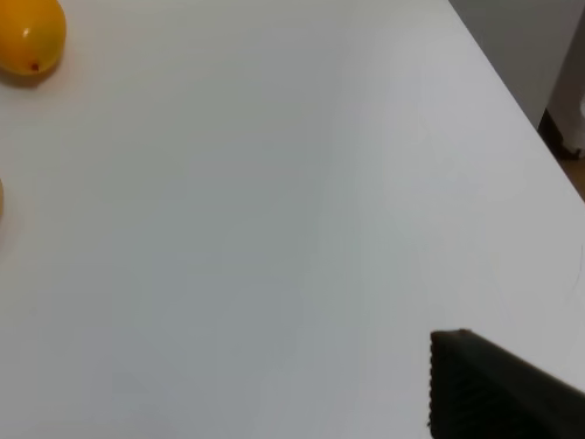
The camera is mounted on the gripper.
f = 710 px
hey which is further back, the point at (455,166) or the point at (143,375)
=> point at (455,166)
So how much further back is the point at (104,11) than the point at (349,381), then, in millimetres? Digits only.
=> 204
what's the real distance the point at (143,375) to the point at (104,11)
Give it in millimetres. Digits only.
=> 324
